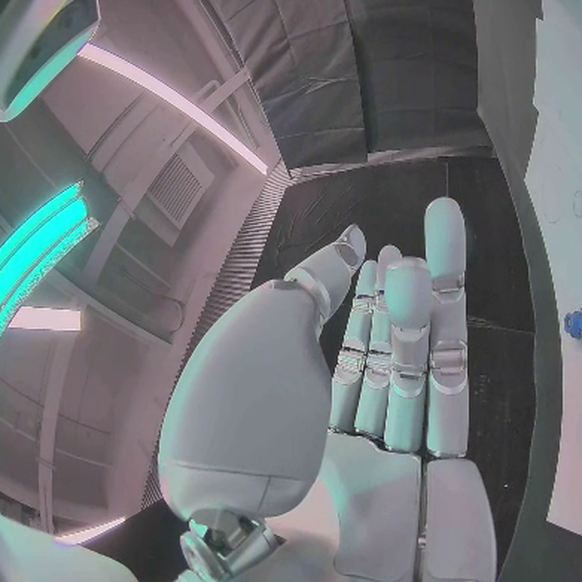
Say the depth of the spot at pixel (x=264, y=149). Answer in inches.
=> 87.6
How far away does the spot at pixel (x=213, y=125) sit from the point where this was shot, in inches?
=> 48.2
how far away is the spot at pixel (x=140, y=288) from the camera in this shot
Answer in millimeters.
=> 1303
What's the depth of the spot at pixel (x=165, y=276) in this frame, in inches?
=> 56.2
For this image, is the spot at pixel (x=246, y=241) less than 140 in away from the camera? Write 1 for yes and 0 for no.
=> 1
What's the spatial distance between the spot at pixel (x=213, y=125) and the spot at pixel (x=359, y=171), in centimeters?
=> 104.1
